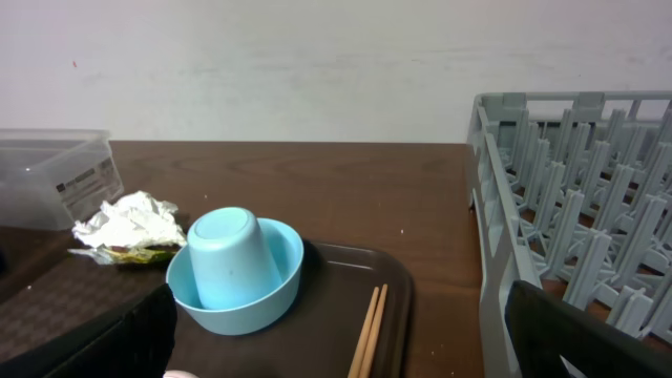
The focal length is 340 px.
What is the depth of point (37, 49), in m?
0.676
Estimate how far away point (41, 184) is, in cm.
41.2
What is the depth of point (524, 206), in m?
0.395
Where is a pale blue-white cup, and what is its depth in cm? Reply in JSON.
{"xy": [236, 276], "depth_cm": 26.7}
